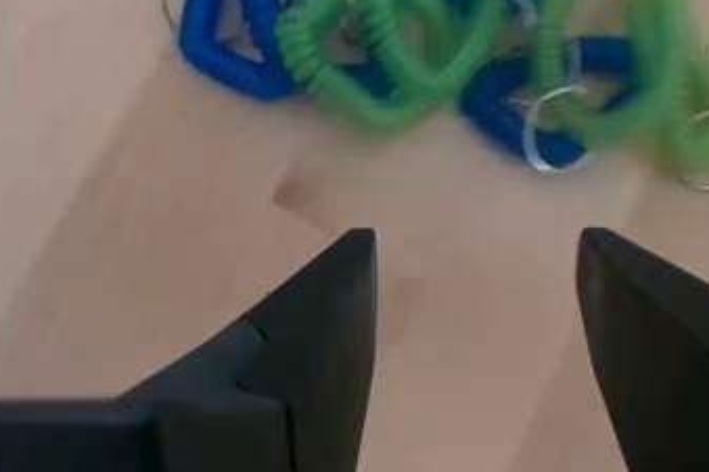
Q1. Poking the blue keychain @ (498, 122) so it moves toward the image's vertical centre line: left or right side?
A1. right

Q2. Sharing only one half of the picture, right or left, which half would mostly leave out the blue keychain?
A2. left

